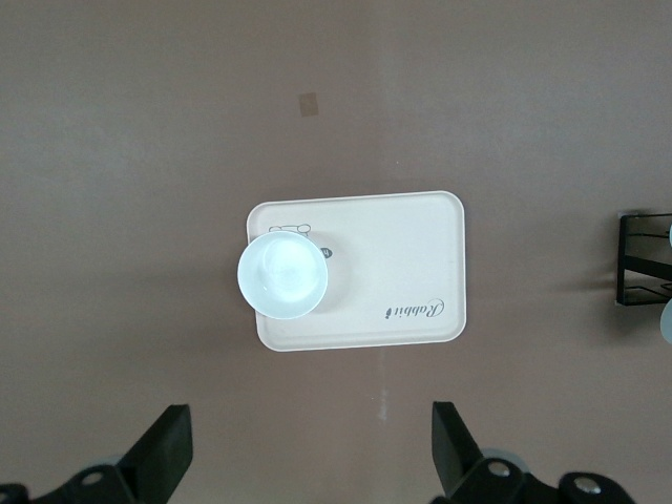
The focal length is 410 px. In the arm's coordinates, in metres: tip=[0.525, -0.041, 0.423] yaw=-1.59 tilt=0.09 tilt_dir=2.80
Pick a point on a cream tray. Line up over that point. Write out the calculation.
Cream tray: at (400, 264)
Going straight down, the gripper lands at: (340, 247)
Offset right in the picture ≈ 0.085 m
Offset up in the picture ≈ -0.026 m
Picture right, in the arm's axes = (cos(yaw), sin(yaw)) = (cos(-1.59), sin(-1.59)) = (-0.019, -1.000)
Picture up, in the arm's axes = (-sin(yaw), cos(yaw)) = (1.000, -0.019)
Move = offset right × picture right + offset up × picture up = 0.085 × (-0.019, -1.000) + (-0.026) × (1.000, -0.019) = (-0.028, -0.085) m
Target = tip + move = (0.525, -0.041) + (-0.028, -0.085) = (0.497, -0.126) m
Length of the move = √((-0.028)² + (-0.085)²) = 0.089 m
Lined up before moving (within 0.02 m)? 0.089 ≥ 0.02, so no
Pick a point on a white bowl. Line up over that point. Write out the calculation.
White bowl: at (281, 276)
Going straight down, the gripper lands at: (340, 247)
Offset right in the picture ≈ -0.084 m
Offset up in the picture ≈ -0.038 m
Picture right, in the arm's axes = (cos(yaw), sin(yaw)) = (cos(-1.59), sin(-1.59)) = (-0.019, -1.000)
Picture up, in the arm's axes = (-sin(yaw), cos(yaw)) = (1.000, -0.019)
Move = offset right × picture right + offset up × picture up = -0.084 × (-0.019, -1.000) + (-0.038) × (1.000, -0.019) = (-0.036, 0.085) m
Target = tip + move = (0.525, -0.041) + (-0.036, 0.085) = (0.489, 0.044) m
Length of the move = √((-0.036)² + 0.085²) = 0.092 m
Lined up before moving (within 0.02 m)? 0.092 ≥ 0.02, so no
